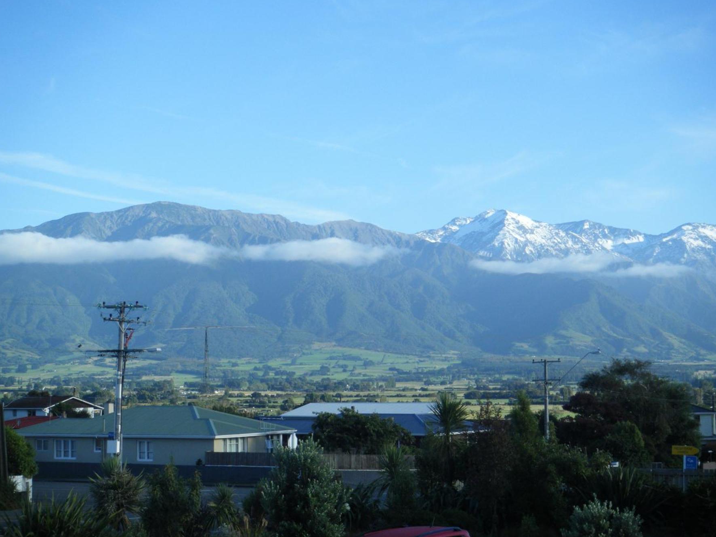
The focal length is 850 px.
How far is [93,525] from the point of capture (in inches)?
563

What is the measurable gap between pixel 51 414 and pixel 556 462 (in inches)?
2544

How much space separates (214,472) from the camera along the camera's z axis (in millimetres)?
42912

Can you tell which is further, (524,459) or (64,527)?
(524,459)

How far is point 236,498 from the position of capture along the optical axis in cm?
2973

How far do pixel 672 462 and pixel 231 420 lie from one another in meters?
27.8

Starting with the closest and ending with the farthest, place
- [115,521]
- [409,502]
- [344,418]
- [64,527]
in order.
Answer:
[64,527], [115,521], [409,502], [344,418]

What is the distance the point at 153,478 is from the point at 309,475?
13.3ft

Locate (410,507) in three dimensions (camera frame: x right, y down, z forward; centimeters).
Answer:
(134, 611, 2167)

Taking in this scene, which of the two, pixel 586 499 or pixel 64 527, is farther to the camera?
pixel 586 499

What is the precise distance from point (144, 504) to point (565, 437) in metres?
41.7

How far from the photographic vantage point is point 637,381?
62.9 m

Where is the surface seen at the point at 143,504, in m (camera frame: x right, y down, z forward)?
(-4.54, 5.01, 18.03)

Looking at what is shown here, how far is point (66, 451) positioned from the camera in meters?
54.1

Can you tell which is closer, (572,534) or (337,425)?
(572,534)

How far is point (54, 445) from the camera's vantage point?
5448cm

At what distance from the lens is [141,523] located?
17416 millimetres

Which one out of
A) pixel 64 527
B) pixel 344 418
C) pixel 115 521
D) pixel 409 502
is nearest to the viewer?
pixel 64 527

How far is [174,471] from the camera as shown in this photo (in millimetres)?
18354

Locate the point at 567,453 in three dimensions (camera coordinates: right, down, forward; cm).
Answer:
(588, 519, 2373)

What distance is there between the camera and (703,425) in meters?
65.9

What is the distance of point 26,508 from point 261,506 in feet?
19.7

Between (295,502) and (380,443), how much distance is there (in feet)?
125
